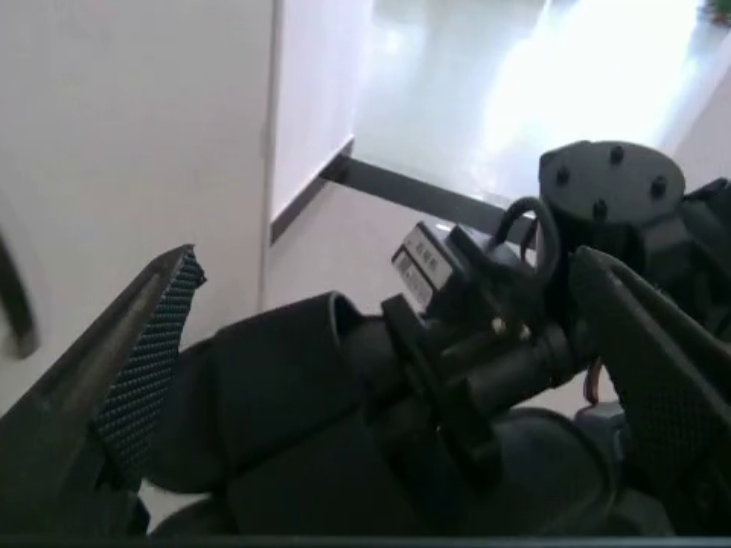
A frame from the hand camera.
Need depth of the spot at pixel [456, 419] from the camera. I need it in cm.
Around 24.3cm.
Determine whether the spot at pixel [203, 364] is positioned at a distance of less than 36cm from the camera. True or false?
true
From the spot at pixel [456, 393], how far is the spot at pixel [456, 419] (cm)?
Best guess: 1.2cm.
